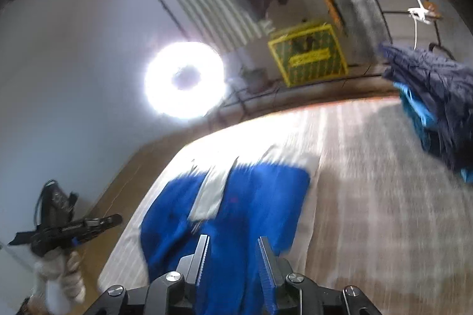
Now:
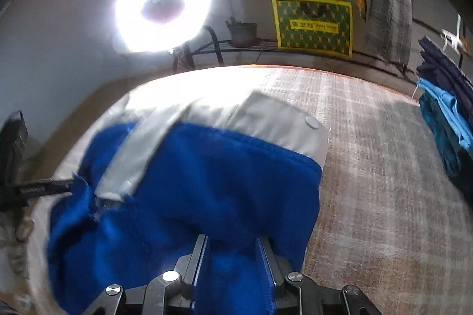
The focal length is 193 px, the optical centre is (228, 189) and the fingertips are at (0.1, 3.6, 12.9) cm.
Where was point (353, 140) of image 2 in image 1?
[343, 156]
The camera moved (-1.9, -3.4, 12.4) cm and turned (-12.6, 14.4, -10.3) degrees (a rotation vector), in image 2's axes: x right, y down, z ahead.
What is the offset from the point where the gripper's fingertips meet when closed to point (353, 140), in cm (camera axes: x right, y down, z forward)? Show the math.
Same point in image 1: (343, 156)
Lens distortion: significant, but it mostly cancels in the depth
Corrected for the turn = (343, 156) rotated by (12.6, -14.4, 10.3) degrees = (296, 133)
Disparity in x = 296 - 353 = -57 px
Pixels from centre = 296 - 228 = 68 px
Depth = (focal length · move right - pixels from centre · move ahead) / disparity = (193 · (-1.9) - 68 · 12.4) / (-57) = (-366.7 - 843.2) / (-57) = -1209.9 / (-57) = 21.2 cm
Right of the camera ≈ 16.5 cm
Down from the camera ≈ -6.5 cm
From the fingertips = (right, down, depth) - fingertips = (16.5, -6.5, 21.2) - (0.1, 3.6, 12.9) = (16.4, -10.1, 8.3) cm
Is that point where the fingertips would close? no
